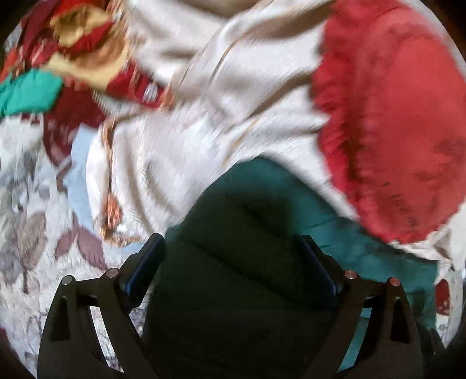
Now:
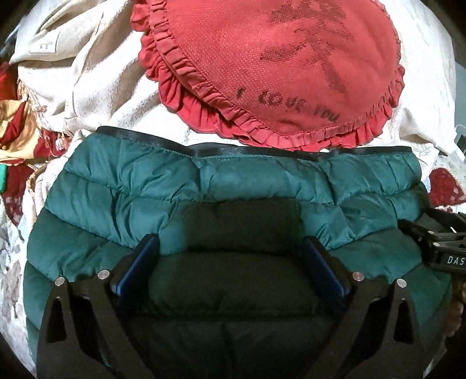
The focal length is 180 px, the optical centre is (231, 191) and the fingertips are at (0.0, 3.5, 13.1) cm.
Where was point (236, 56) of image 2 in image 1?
[405, 161]
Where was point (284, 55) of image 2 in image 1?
[423, 178]
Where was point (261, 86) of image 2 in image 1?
[399, 190]
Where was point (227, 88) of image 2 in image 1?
[380, 175]
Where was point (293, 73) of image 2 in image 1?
[418, 191]
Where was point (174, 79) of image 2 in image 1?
[342, 129]
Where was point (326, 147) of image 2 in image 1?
[393, 239]
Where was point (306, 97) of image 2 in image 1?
[412, 209]
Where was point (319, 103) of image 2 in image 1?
[415, 214]
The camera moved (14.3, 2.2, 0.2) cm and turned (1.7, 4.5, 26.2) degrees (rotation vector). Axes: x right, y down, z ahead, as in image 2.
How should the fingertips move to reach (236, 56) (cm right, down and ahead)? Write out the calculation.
Match in image 1: (405, 161)
Lens distortion: too large to triangulate
Depth ≈ 13.9 cm
Right of the camera ≈ 0.6 cm
Down from the camera ≈ -13.1 cm
Offset = (right, down, depth) - fingertips = (0.6, -13.1, 13.9) - (0.0, 3.5, 13.1) = (0.6, -16.6, 0.8) cm
If I closed now, would that point be between the fingertips? no
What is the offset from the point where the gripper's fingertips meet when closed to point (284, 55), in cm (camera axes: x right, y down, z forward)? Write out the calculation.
Match in image 1: (423, 178)
Lens distortion: too large to triangulate
Depth ≈ 13.6 cm
Right of the camera ≈ 5.3 cm
Down from the camera ≈ -13.4 cm
Offset = (right, down, depth) - fingertips = (5.3, -13.4, 13.6) - (0.0, 3.5, 13.1) = (5.3, -16.9, 0.5) cm
If I closed now, would that point be between the fingertips? no
